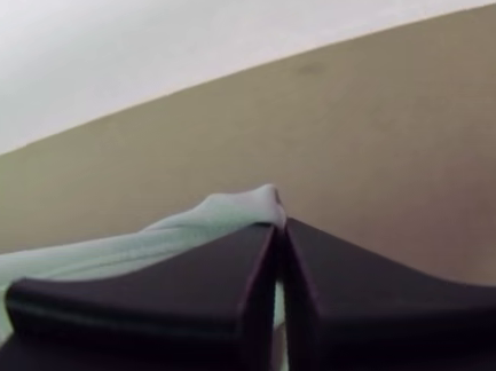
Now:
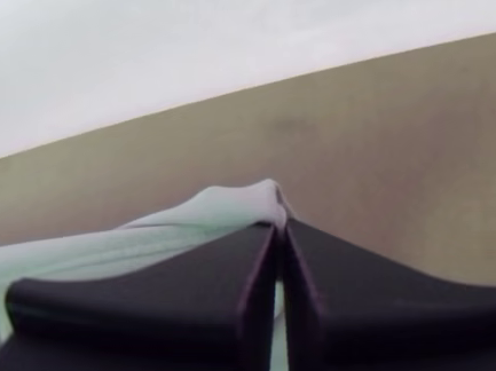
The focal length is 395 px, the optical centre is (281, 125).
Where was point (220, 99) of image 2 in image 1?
[274, 64]
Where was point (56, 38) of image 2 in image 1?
[173, 28]
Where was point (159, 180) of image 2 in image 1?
[237, 102]
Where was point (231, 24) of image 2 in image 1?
[282, 23]
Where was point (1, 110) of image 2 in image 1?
[117, 81]
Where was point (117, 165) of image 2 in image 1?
[208, 102]
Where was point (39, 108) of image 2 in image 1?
[147, 80]
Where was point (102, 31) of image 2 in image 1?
[204, 25]
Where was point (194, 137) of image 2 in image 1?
[259, 82]
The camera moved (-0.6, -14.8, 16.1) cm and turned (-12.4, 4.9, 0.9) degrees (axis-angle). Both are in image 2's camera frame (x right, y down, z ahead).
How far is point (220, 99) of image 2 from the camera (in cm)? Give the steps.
Match in image 1: (274, 64)
Lens distortion: small
Without the rotation = (274, 64) rotated by (12.4, -4.9, -0.9) degrees = (237, -28)
Parallax in y = -28 - 99 = -127 px
Pixels from centre = -28 - 125 = -153 px
Depth = (focal length * move down - pixels from centre * move ahead) / parallax = (395 * (-14.8) - (-153) * 16.1) / (-127) = (-5846 - (-2463.3)) / (-127) = -3382.7 / (-127) = 26.6 cm
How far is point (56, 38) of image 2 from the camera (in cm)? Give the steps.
Match in image 1: (173, 28)
Lens distortion: too large to triangulate
Depth ~ 25.7 cm
